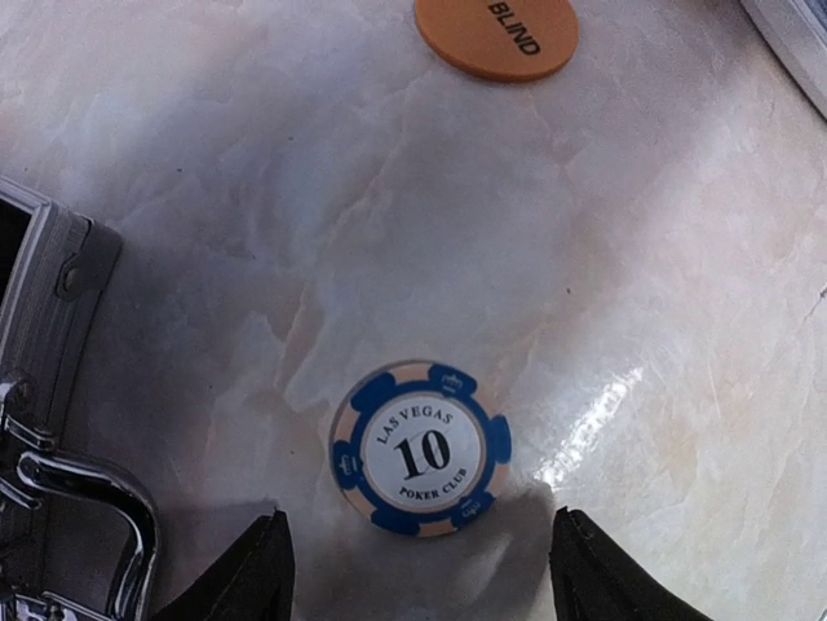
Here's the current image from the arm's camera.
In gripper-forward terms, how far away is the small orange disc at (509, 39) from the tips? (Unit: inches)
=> 2.7
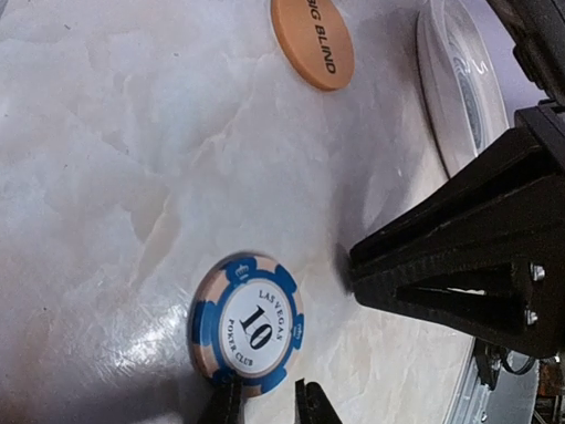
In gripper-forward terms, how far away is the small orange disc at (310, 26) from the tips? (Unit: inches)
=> 3.7
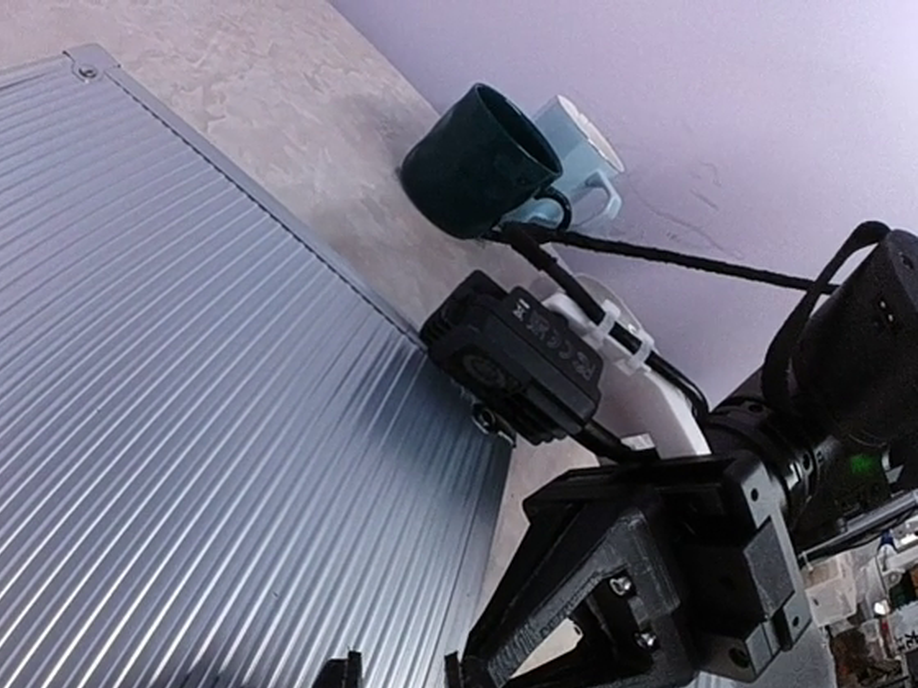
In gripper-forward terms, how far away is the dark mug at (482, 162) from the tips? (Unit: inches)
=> 12.7
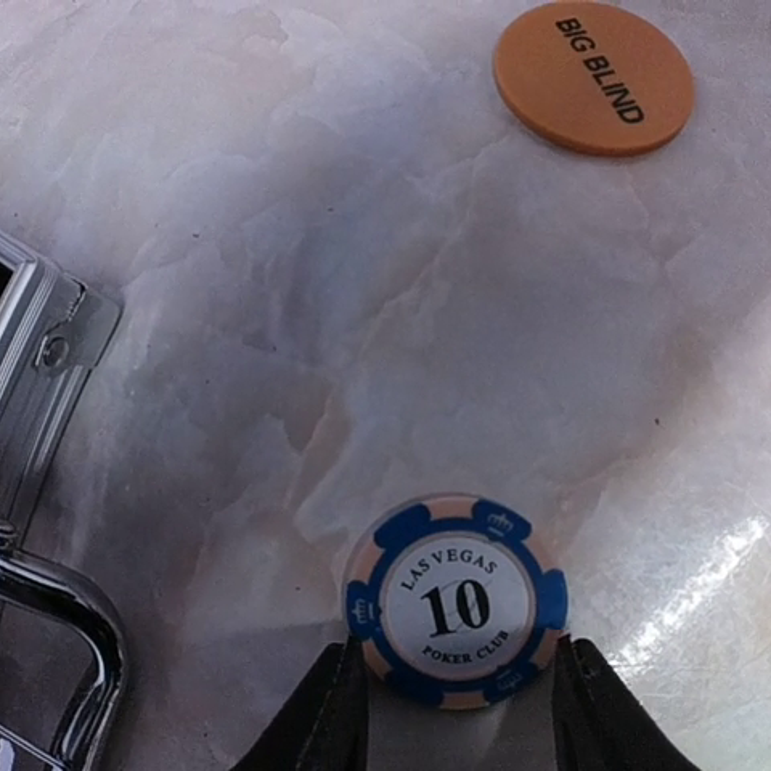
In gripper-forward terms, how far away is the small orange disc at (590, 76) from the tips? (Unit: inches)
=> 2.8
